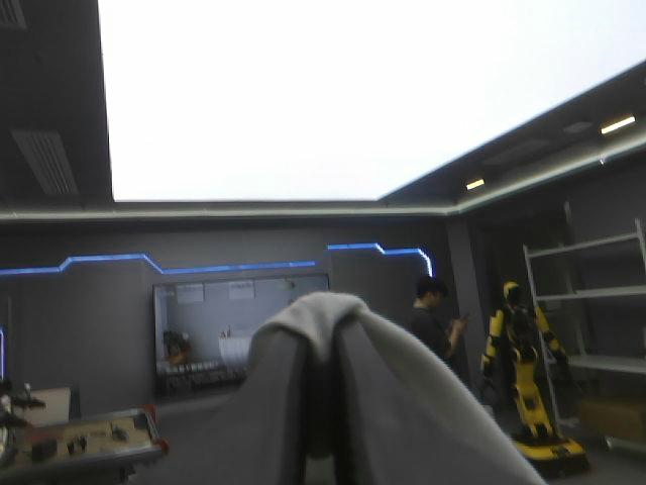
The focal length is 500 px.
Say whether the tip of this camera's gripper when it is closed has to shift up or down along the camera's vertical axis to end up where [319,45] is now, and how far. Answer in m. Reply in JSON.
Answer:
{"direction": "up", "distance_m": 0.800}

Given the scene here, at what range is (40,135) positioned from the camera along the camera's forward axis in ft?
10.466

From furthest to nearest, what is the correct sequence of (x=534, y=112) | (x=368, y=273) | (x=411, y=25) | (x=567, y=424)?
(x=368, y=273)
(x=567, y=424)
(x=534, y=112)
(x=411, y=25)

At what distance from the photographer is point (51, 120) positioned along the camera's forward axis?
9.903 feet

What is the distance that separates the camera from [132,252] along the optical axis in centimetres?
491.6

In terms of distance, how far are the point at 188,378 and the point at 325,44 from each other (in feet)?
10.901

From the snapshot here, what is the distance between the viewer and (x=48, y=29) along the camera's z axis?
7.173 feet

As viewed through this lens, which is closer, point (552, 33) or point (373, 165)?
point (552, 33)

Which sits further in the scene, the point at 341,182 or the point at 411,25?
the point at 341,182

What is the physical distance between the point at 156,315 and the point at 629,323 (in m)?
4.175

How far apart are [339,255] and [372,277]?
0.444 metres

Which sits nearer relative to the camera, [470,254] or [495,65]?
[495,65]

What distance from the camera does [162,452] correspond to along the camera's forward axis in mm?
2064

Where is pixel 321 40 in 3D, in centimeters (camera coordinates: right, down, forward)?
(1.0, -77.8, 220.7)

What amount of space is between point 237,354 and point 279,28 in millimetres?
3302

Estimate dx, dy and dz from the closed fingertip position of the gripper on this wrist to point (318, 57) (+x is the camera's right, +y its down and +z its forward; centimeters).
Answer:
(-0.5, -78.1, 221.8)

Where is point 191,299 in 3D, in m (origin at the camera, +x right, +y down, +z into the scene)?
(-1.216, 0.782, 4.756)

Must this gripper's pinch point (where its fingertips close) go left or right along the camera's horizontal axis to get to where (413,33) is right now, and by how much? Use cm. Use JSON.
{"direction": "right", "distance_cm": 40.9}

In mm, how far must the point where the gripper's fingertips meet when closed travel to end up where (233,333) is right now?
4777

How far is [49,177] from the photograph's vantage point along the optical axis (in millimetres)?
3946

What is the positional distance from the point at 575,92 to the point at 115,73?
2.471 metres

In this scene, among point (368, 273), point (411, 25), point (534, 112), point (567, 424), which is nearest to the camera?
point (411, 25)

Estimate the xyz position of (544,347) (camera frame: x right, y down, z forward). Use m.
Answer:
(2.055, 1.184, 4.597)

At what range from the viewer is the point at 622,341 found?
4.402 metres

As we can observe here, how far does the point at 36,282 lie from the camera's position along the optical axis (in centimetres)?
458.6

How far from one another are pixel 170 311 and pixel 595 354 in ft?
12.911

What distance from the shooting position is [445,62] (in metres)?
2.440
